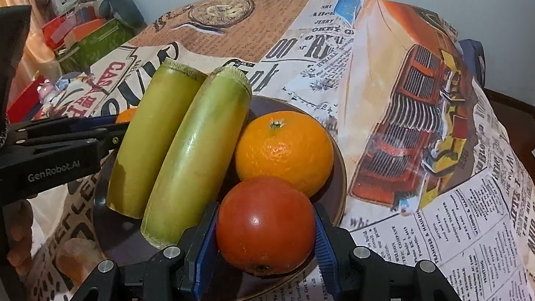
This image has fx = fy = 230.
Does the width of the red tomato exceed 30 mm? Return JSON. -> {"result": true}
Hey, which is nearer the camera, the dark round plate or the red tomato? Return JSON. -> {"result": "red tomato"}
What's the straight distance from the newspaper-print cloth near (440,188) over to the dark round plate near (122,241) (millimeters)? Roughly is fine. Return JSON. -> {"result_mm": 228}
